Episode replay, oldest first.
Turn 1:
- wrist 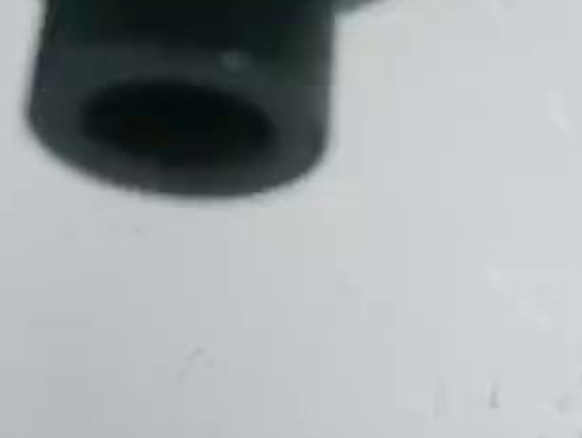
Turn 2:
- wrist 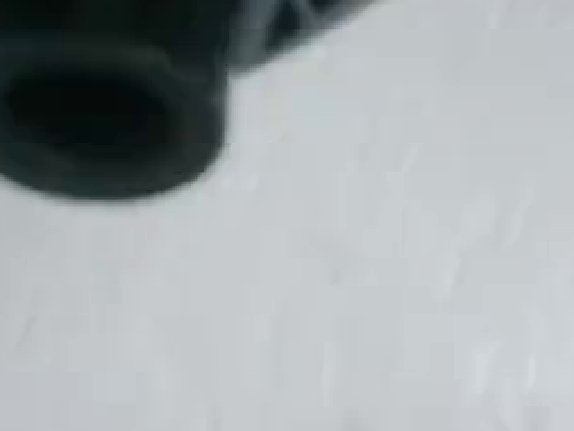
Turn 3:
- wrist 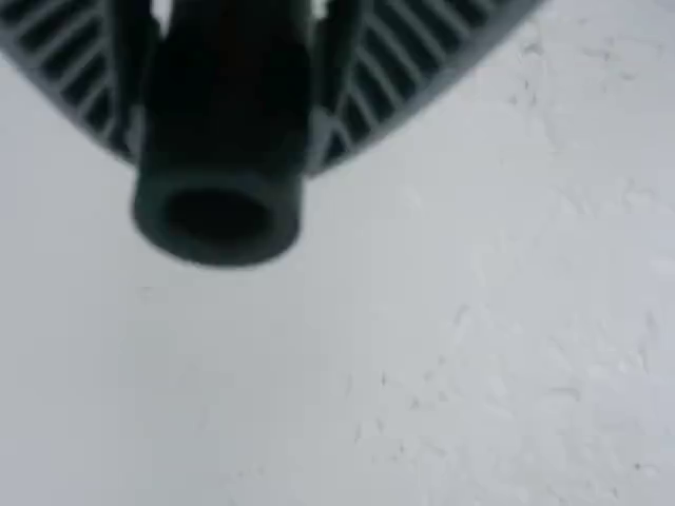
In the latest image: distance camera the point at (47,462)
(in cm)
23.6
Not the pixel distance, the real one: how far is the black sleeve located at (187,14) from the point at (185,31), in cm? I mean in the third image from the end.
0.1
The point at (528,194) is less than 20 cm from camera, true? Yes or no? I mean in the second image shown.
No
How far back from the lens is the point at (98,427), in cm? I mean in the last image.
24.2
